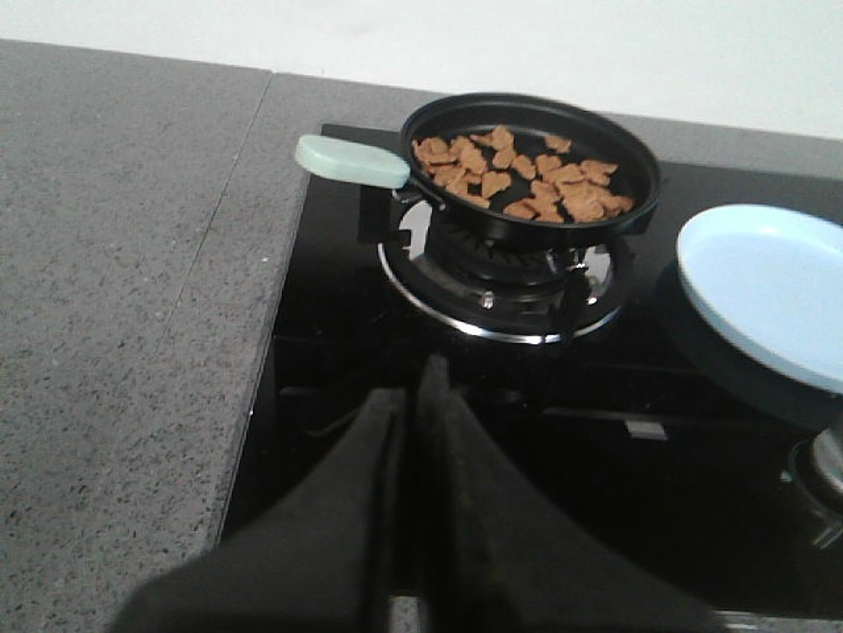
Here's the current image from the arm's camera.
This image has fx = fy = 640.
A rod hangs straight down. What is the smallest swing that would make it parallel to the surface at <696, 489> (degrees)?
89

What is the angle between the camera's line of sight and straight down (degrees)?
46

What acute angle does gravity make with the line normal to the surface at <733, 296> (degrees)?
6

